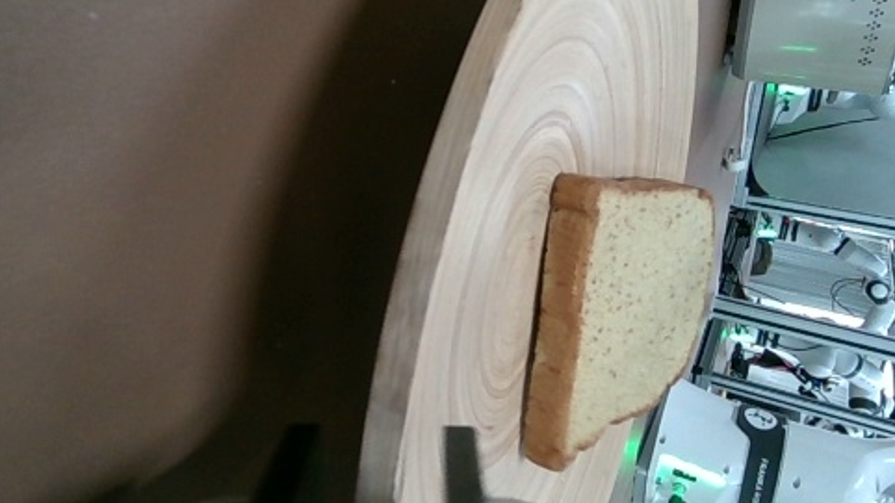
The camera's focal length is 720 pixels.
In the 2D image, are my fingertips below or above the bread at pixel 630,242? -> below
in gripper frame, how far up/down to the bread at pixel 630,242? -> 34 mm up
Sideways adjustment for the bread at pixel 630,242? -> 89 mm to the right
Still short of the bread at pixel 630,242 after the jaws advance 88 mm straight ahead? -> yep
